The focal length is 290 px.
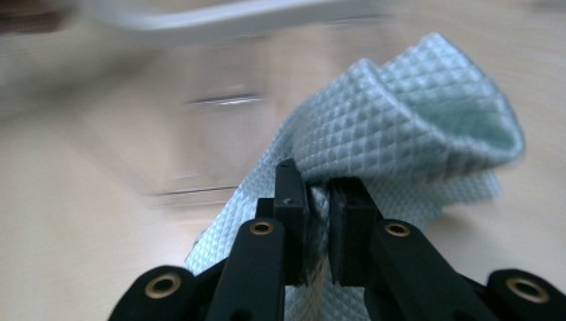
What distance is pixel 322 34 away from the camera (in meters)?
0.234

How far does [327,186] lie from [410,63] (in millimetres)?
41

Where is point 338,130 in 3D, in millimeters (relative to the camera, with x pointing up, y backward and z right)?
(8, -81, 16)

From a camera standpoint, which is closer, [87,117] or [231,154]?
[231,154]

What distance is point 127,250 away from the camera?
14.5 cm

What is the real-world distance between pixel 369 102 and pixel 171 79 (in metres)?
0.197

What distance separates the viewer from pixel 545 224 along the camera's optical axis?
0.121 m

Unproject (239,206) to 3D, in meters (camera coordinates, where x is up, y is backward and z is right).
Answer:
(-0.018, -0.112, -0.017)

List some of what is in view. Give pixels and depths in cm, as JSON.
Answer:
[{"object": "cloth", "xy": [407, 126], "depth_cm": 6.9}]

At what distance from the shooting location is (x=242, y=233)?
0.217 feet

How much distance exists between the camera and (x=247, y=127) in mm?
184

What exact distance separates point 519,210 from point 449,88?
93 millimetres

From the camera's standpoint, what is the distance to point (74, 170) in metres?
0.186

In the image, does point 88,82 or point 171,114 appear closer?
point 171,114

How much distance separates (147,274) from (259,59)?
0.198m

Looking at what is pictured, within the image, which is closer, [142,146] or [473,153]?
[473,153]

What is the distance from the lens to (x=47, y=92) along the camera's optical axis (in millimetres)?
248

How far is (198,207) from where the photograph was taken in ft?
0.505
